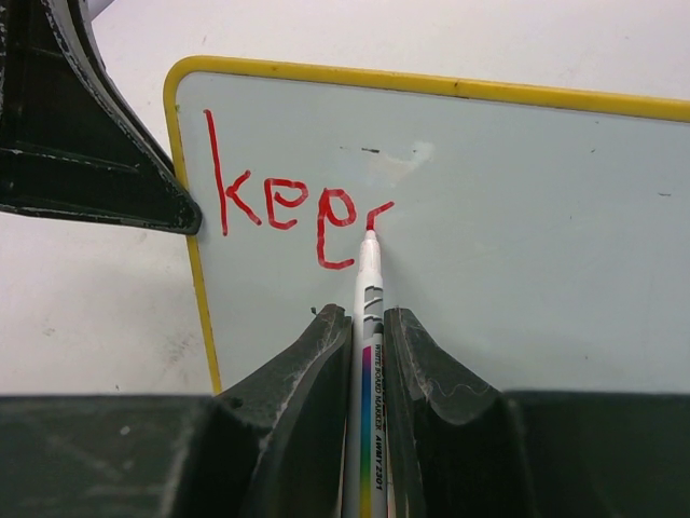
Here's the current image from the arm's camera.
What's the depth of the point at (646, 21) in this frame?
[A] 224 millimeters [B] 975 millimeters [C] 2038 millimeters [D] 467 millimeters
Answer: D
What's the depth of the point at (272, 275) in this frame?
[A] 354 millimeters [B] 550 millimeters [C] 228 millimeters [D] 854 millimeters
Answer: C
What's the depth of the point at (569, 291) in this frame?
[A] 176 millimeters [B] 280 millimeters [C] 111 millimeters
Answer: A
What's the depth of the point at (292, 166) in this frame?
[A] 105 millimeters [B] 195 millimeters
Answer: B
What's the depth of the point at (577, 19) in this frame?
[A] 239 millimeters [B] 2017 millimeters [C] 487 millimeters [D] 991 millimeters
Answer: C
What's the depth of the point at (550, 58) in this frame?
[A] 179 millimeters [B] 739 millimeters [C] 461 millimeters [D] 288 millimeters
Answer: C
